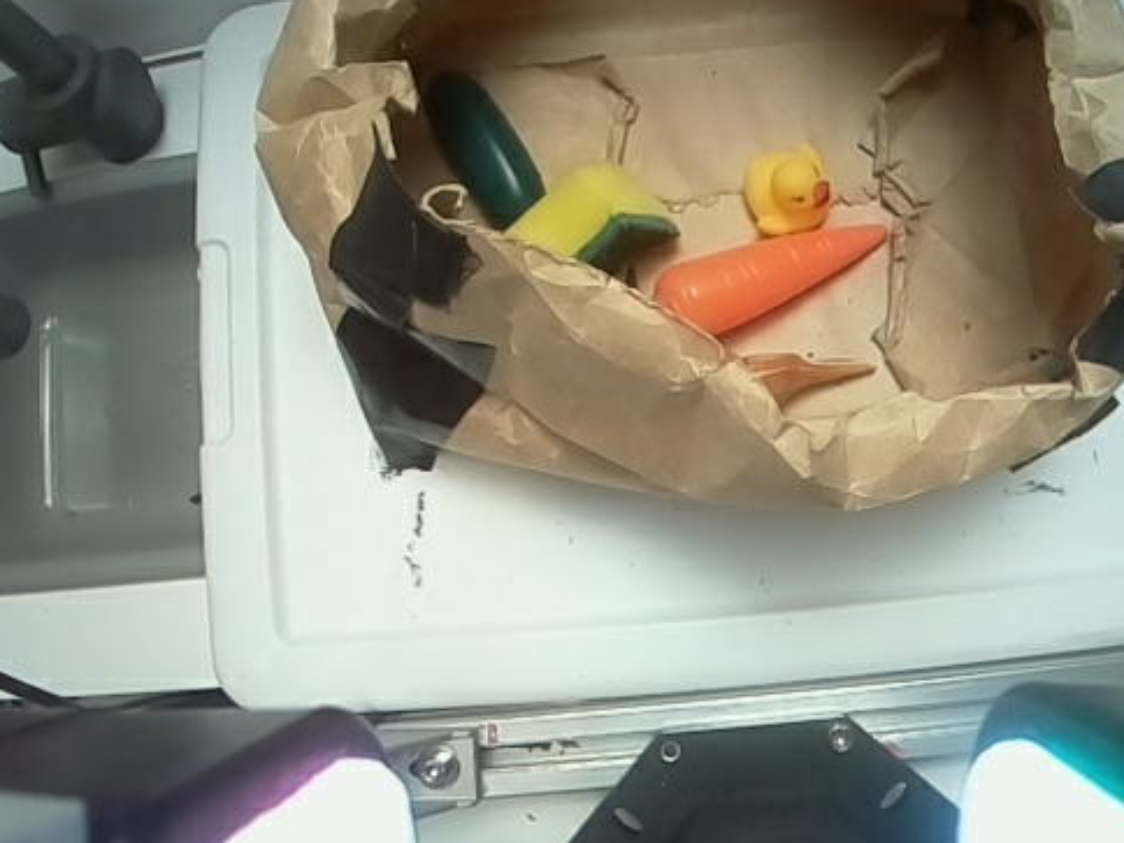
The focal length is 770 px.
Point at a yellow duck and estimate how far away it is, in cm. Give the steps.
Position in the image: (788, 193)
Opposite edges: (749, 203), (827, 181)
Size in the image = √((827 - 749)² + (203 - 181)²) = 81 px
Actual size ≈ 3.1 cm
Distance from the camera = focal length · actual size / size in the image = 770 · 3.1 / 81 = 29.5 cm
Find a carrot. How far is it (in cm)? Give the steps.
Position in the image: (723, 289)
Opposite edges: (764, 239), (781, 302)
Size in the image = √((781 - 764)² + (302 - 239)²) = 65 px
Actual size ≈ 2.4 cm
Distance from the camera = focal length · actual size / size in the image = 770 · 2.4 / 65 = 28.4 cm
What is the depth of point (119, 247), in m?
0.314
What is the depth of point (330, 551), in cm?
29.4
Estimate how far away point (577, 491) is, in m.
0.292
